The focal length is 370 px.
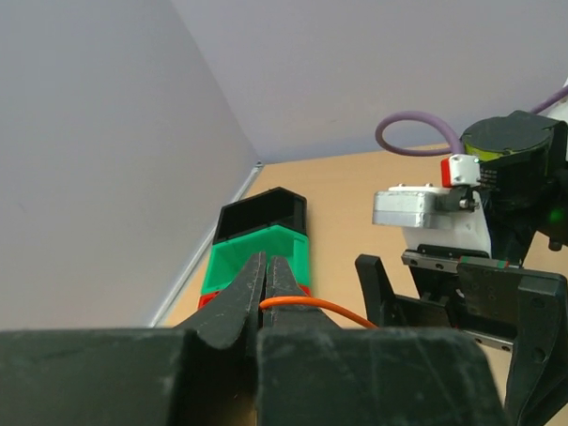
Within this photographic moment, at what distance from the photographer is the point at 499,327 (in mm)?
274

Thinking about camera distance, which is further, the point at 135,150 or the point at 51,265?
the point at 135,150

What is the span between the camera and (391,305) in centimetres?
30.0

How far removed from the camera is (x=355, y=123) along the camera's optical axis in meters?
0.865

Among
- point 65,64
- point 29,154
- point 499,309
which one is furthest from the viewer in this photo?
point 65,64

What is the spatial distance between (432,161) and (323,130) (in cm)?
28.1

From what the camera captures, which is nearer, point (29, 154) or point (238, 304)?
point (238, 304)

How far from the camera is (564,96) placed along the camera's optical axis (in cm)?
29.6

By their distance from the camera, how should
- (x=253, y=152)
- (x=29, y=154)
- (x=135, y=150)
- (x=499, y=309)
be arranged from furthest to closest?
(x=253, y=152) > (x=135, y=150) > (x=29, y=154) > (x=499, y=309)

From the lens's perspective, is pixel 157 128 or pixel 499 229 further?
pixel 157 128

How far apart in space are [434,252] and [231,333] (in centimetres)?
23.7

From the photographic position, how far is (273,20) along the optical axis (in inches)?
29.97

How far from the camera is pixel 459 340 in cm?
3.3

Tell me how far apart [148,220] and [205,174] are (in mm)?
196

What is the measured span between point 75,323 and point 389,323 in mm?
560

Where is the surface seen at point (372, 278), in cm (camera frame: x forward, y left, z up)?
(29.2, -7.0, -5.2)

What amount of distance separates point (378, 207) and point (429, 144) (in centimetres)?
62.9

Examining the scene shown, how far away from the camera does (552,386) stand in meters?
0.229

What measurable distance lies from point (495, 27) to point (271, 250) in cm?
55.1

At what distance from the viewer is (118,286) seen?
692mm

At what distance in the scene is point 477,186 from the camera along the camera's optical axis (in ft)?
0.753

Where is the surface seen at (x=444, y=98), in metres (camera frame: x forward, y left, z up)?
(0.746, -0.326, 0.231)

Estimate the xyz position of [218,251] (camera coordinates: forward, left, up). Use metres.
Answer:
(0.701, 0.125, -0.073)
